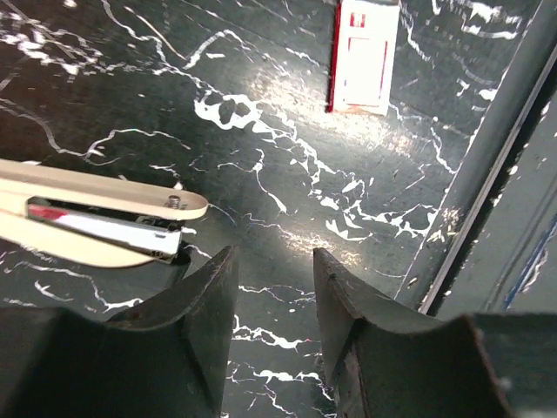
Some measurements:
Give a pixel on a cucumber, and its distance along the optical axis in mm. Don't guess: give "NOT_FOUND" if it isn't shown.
NOT_FOUND
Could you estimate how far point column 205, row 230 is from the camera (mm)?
Roughly 249 millimeters
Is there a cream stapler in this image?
Yes
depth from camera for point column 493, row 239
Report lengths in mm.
Roughly 284 millimeters
